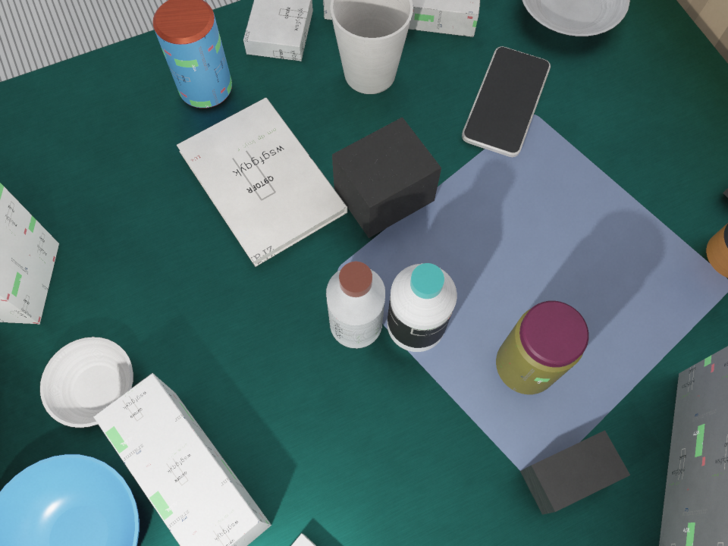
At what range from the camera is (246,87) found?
0.852 meters

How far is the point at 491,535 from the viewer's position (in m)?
0.659

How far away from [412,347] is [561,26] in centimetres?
47.5

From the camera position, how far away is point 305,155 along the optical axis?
79.9 centimetres

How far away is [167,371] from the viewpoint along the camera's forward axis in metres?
0.716

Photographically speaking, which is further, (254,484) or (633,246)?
(633,246)

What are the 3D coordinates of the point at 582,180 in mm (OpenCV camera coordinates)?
(256, -109, 806)

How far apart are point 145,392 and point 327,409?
7.17 inches

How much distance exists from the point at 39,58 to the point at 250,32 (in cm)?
116.9

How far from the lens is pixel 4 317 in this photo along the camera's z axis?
717mm

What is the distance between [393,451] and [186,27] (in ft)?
1.623

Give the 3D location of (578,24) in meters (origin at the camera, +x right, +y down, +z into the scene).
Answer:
(0.277, -0.322, 0.889)

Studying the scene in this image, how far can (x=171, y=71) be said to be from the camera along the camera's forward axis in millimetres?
791

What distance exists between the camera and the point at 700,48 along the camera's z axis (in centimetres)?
88.1

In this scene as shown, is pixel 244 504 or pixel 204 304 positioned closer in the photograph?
pixel 244 504

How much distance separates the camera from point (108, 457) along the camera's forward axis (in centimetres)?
68.3

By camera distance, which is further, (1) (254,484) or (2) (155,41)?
(2) (155,41)
